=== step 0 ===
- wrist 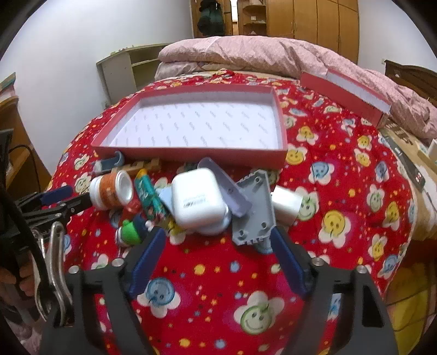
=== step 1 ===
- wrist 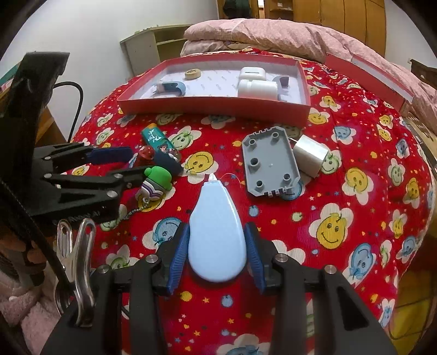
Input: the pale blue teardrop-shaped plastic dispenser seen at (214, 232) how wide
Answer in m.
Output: about 0.037 meters
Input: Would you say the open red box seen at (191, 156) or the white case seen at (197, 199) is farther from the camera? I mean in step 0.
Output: the open red box
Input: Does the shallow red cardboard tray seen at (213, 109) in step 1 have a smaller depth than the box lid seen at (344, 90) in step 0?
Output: yes
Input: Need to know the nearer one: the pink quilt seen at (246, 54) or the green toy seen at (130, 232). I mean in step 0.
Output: the green toy
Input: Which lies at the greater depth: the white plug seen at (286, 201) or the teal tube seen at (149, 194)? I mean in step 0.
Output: the teal tube
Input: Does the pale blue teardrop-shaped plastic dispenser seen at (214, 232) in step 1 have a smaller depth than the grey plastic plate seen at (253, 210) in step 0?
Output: yes
